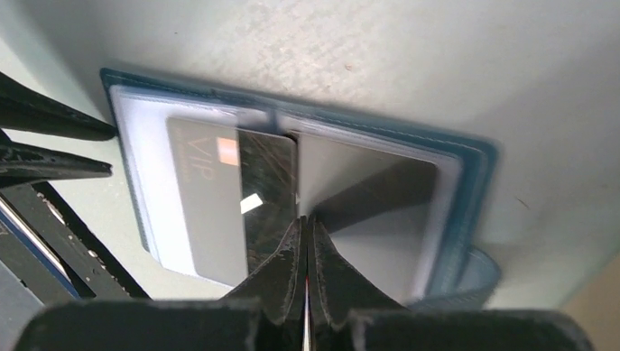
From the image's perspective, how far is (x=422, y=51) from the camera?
11.3cm

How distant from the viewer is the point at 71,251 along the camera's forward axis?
0.26 metres

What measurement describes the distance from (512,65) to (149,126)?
13.7 cm

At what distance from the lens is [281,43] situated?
130 mm

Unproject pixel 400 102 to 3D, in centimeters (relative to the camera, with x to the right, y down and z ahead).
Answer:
(2.9, -2.3, 12.3)

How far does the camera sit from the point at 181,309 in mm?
33

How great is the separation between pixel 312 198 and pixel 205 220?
0.06 metres

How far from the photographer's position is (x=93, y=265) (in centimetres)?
25.9

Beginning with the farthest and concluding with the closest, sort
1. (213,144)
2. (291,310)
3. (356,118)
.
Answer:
1. (213,144)
2. (356,118)
3. (291,310)

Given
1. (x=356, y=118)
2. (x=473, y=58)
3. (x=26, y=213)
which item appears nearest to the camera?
(x=473, y=58)

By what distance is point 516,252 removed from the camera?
133 mm

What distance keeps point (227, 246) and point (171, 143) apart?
0.176 ft

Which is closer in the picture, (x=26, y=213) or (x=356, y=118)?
(x=356, y=118)

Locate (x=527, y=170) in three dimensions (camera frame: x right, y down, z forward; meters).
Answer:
(0.066, -0.002, 0.118)

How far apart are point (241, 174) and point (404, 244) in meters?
0.07

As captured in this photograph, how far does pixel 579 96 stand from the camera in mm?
103

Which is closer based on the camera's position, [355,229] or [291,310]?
[291,310]

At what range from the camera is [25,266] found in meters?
0.30

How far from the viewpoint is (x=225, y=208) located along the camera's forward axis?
6.70 inches

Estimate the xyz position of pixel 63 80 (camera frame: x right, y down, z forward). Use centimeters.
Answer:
(-11.5, -4.4, 18.1)

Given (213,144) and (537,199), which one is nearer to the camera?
(537,199)

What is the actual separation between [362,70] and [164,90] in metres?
0.08

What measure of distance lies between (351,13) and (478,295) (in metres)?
0.11
